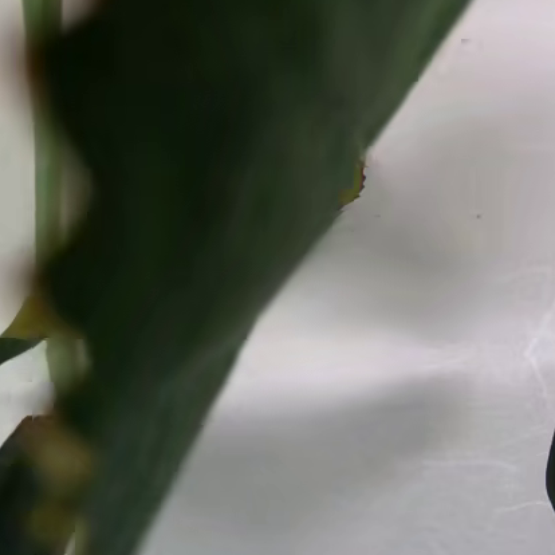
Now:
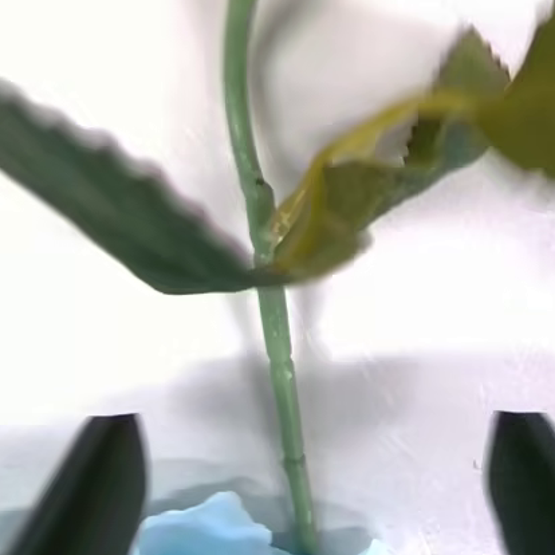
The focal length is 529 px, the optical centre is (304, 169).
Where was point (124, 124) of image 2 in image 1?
out of view
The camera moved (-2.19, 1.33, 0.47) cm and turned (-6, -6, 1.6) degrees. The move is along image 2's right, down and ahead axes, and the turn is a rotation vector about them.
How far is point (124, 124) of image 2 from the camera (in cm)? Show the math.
In image 1: out of view, so can't triangulate
Depth ~ 10.3 cm
